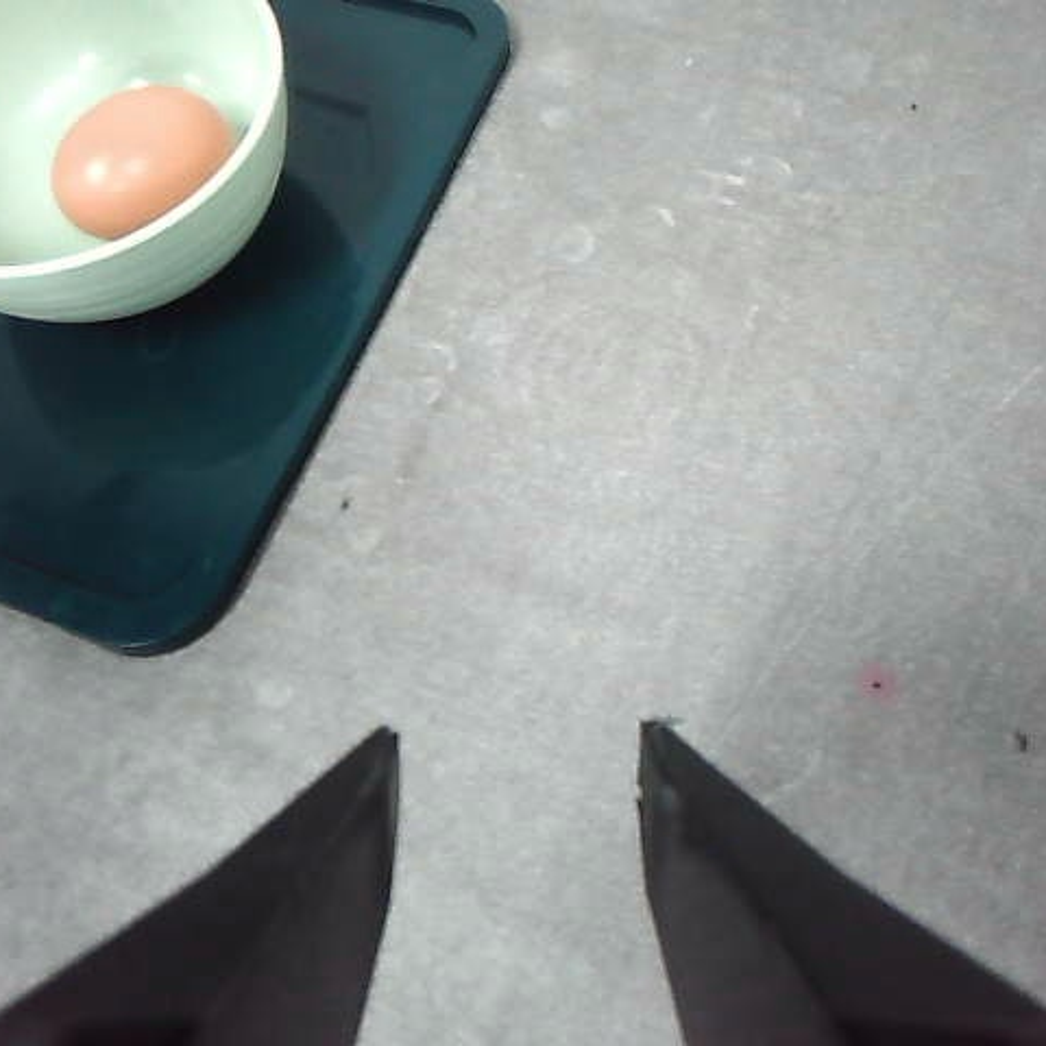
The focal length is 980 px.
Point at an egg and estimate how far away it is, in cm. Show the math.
Position in the image: (155, 140)
Opposite edges: (59, 206), (211, 104)
Apparent span = √((211 − 59)² + (206 − 104)²) = 183 px
True span ≈ 5.6 cm
Depth = focal length × true span ÷ apparent span = 980 × 5.6 ÷ 183 = 30.0 cm
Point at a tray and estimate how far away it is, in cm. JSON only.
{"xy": [92, 473], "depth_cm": 30.0}
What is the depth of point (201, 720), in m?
0.271
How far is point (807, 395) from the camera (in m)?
0.300
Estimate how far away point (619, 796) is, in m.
0.256
